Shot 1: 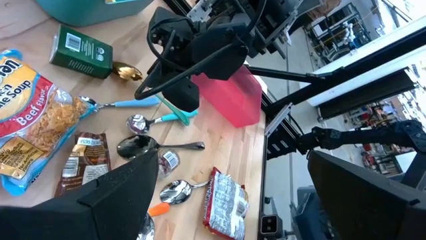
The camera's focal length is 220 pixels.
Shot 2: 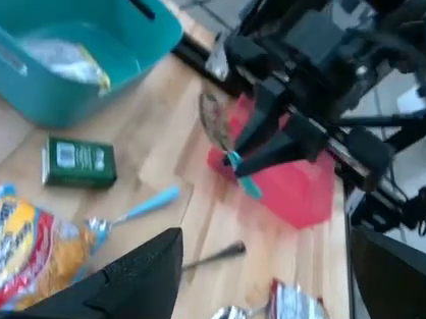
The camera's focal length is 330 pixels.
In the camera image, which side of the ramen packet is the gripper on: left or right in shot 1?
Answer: Right.
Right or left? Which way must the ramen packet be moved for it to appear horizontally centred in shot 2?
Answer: Left.
